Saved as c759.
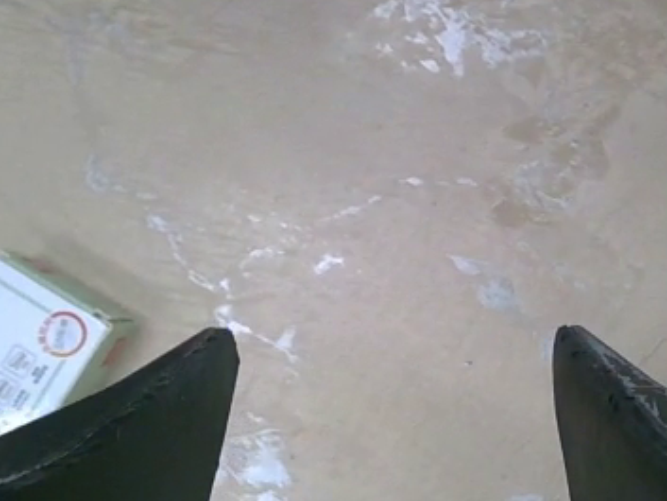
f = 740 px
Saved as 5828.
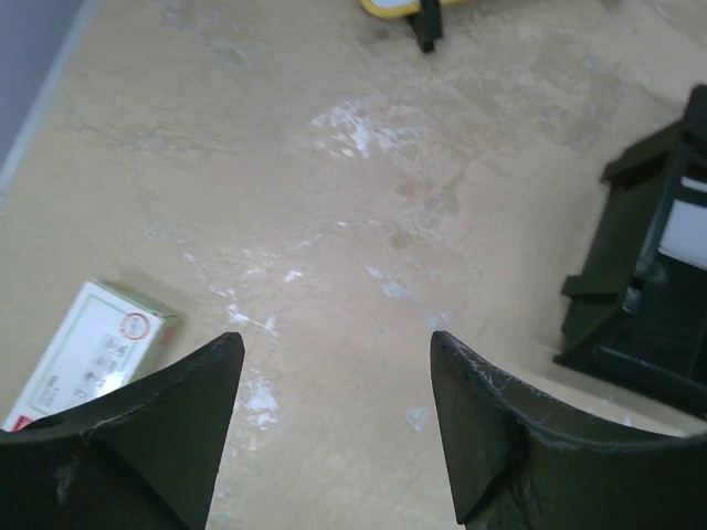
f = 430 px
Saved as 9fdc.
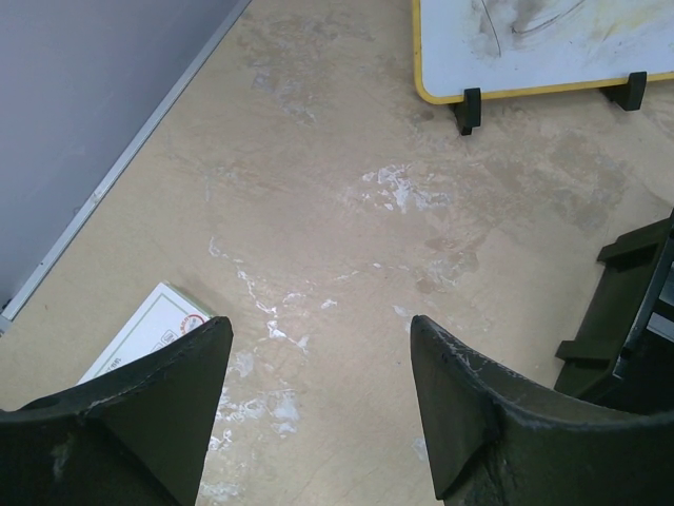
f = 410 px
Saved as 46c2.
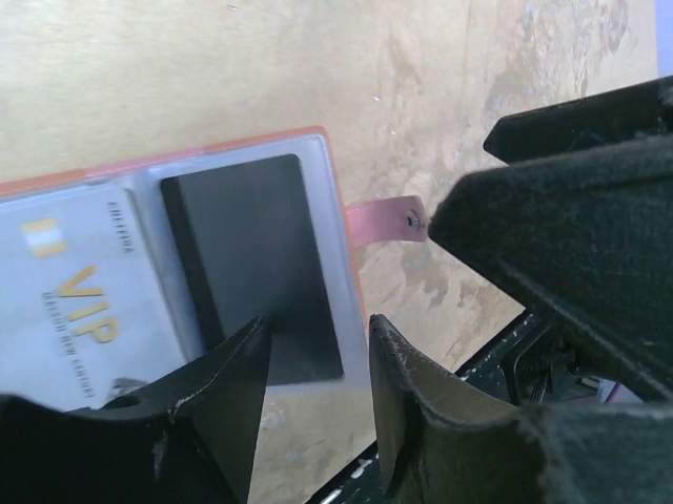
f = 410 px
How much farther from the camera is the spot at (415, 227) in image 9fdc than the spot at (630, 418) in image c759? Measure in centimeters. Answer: 26.2 cm
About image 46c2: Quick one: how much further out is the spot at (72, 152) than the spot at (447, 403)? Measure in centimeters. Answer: about 6.3 cm
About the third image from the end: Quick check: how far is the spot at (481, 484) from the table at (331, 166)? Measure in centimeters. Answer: about 25.9 cm
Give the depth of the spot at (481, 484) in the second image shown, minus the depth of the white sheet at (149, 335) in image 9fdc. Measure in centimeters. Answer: -20.8 cm
